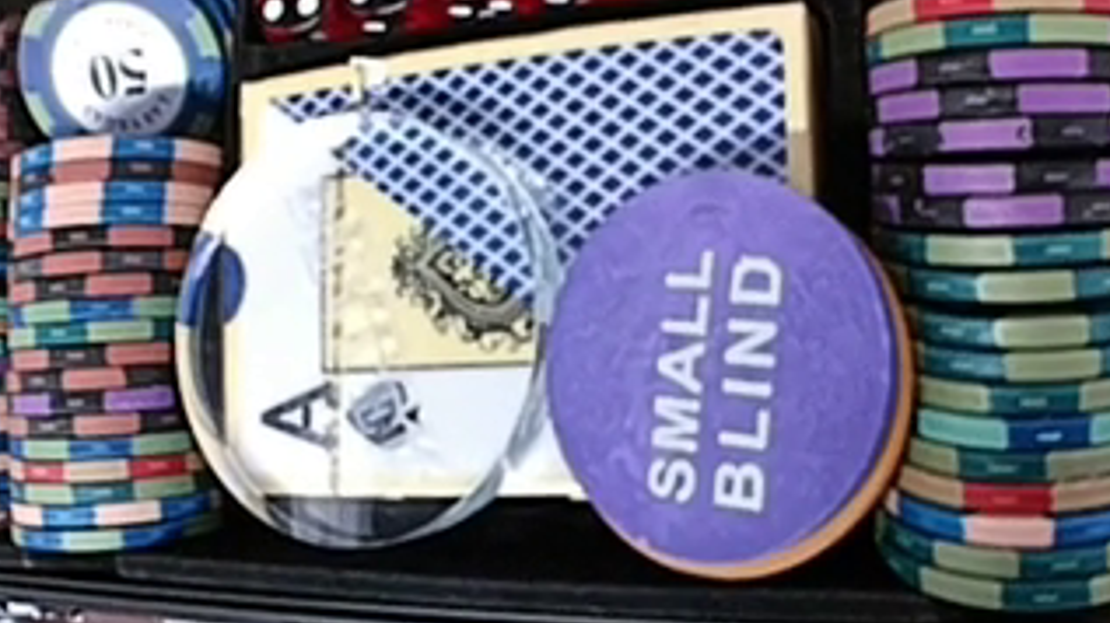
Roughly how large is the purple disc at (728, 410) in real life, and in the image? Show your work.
Real size ≈ 4.7 cm
Edge pixels: (728, 173), (728, 575)
Size in pixels = 575 - 173 = 402 px
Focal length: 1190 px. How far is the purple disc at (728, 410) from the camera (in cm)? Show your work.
Depth = focal length · real size / size in pixels = 1190 · 4.7 / 402 = 13.9 cm
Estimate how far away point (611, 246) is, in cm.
14.5
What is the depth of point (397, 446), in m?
0.161
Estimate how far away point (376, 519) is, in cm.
16.3
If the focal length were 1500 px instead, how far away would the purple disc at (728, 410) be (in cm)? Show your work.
Depth = focal length · real size / size in pixels = 1500 · 4.7 / 402 = 17.5 cm
